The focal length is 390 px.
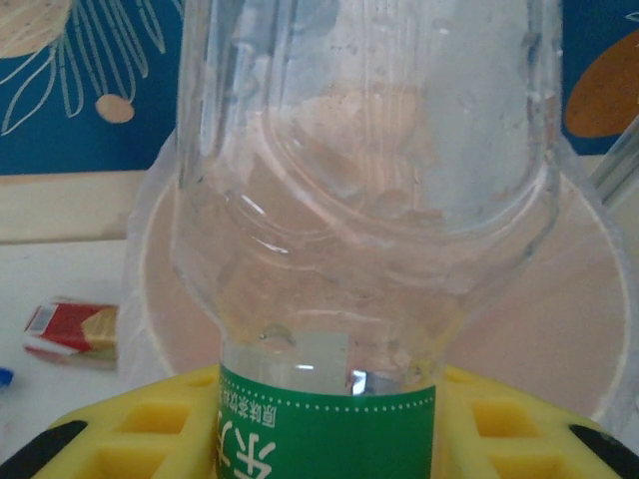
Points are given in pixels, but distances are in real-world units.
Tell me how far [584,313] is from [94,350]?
445mm

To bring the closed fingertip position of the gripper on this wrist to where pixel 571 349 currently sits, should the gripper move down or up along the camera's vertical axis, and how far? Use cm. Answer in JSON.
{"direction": "down", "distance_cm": 2.6}

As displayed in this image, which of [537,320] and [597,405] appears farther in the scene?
[537,320]

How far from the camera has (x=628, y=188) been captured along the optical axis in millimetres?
522

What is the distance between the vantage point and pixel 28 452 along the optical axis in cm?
5.6

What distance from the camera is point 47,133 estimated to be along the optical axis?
16.71 inches

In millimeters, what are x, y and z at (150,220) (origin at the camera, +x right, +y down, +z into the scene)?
(-92, -11, 216)

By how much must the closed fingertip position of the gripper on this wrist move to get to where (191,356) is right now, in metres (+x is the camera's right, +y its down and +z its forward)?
(-0.063, 0.024, 0.097)

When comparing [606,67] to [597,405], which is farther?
[606,67]

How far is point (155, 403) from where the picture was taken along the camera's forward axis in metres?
0.07

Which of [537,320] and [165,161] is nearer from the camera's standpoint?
[165,161]

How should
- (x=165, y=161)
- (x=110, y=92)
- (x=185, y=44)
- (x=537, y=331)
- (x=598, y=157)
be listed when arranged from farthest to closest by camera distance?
(x=598, y=157) > (x=110, y=92) > (x=185, y=44) > (x=537, y=331) > (x=165, y=161)

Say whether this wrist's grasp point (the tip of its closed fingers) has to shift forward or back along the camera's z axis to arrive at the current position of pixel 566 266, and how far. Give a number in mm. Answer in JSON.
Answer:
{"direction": "forward", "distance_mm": 147}

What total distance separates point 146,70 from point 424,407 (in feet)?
1.34

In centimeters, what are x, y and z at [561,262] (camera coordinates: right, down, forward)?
(15.4, 1.5, 24.5)

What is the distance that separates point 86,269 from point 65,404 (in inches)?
7.11

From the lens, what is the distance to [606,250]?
212 millimetres

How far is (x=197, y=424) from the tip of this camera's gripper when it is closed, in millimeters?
37

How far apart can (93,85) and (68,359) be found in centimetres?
29.4

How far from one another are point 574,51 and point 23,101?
0.56 metres

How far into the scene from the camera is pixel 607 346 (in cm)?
18.8

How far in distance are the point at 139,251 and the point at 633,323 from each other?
0.25m

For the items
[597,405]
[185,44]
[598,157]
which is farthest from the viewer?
[598,157]

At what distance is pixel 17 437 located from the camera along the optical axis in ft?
1.36

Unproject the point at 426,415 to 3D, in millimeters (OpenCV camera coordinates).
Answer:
(18, 30, 65)

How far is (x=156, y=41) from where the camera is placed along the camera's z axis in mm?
355

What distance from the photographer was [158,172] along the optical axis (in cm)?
23.0
